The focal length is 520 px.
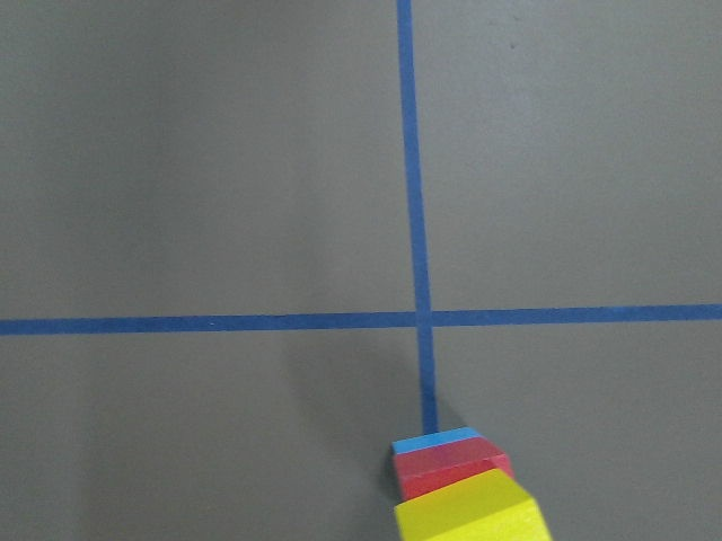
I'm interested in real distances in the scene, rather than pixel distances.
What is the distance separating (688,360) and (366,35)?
303 mm

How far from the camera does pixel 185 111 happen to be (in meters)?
0.357

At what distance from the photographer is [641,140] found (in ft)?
1.154

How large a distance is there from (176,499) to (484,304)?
229mm

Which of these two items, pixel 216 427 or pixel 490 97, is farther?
pixel 490 97

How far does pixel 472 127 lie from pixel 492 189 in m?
0.045

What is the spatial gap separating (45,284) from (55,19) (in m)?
0.188

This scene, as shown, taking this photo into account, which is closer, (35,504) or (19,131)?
(35,504)

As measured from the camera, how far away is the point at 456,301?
13.35 inches

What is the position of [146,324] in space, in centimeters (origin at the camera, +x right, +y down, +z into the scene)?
(-13.9, 3.3, 33.9)

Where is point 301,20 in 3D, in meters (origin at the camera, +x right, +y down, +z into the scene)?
(-0.041, -0.175, 0.363)

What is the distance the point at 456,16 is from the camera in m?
0.363

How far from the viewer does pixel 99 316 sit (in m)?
0.340

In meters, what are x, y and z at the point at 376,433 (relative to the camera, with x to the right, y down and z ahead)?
(0.010, 0.101, 0.329)

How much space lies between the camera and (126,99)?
1.175 ft

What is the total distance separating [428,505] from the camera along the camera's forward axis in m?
0.225

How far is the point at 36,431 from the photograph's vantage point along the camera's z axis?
1.085 ft

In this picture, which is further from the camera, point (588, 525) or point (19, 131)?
point (19, 131)

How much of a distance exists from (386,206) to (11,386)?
0.268 meters

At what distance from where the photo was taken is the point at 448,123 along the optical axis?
354mm

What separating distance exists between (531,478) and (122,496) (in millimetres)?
255
